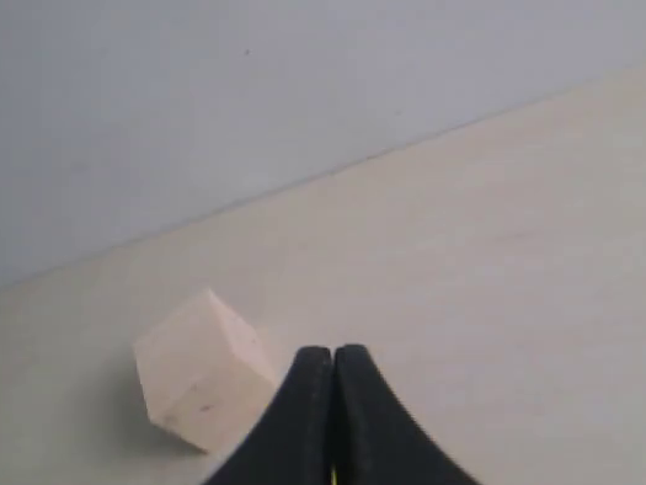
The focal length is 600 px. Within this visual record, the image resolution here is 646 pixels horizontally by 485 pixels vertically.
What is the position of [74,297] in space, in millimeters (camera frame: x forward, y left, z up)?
(739, 299, -66)

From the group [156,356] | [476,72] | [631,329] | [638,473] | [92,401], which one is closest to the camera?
[638,473]

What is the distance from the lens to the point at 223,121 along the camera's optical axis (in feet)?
1.978

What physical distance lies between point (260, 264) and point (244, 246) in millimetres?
36

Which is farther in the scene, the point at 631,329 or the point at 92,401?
the point at 92,401

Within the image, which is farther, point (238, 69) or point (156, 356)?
point (238, 69)

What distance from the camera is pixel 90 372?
25.61 inches

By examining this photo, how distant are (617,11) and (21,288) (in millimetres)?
750

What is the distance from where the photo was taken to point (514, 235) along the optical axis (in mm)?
496

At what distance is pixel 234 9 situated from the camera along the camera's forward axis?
0.501 metres

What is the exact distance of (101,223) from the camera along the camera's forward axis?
746 mm

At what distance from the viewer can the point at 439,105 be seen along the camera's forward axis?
57.2 cm

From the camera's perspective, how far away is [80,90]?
0.580m

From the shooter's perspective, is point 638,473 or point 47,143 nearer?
point 638,473

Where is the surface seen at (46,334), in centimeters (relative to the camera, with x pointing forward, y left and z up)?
(72.5, 32.6, -10.7)

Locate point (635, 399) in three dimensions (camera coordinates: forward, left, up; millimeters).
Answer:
(389, -197, -99)

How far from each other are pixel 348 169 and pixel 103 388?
33.7 cm

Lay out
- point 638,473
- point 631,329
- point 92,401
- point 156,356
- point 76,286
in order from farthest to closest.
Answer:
1. point 76,286
2. point 92,401
3. point 156,356
4. point 631,329
5. point 638,473

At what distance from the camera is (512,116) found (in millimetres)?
569

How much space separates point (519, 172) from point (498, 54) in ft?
0.342

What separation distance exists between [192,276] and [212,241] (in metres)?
0.045

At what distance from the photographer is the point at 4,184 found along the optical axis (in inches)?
27.38

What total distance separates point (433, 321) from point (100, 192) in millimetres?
422
